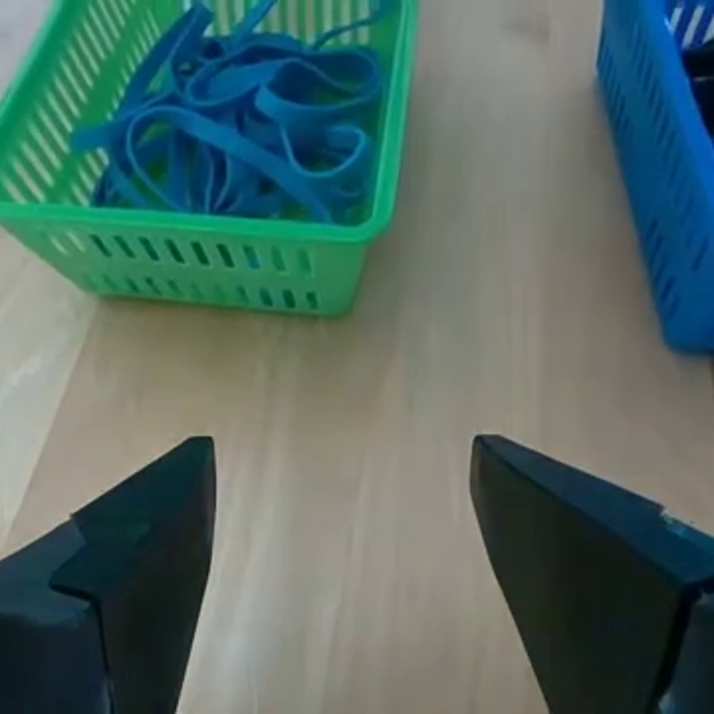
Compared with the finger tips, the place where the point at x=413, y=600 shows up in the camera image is lower.
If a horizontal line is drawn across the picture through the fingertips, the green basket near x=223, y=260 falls above it.
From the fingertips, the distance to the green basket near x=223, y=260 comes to 7.6 cm.
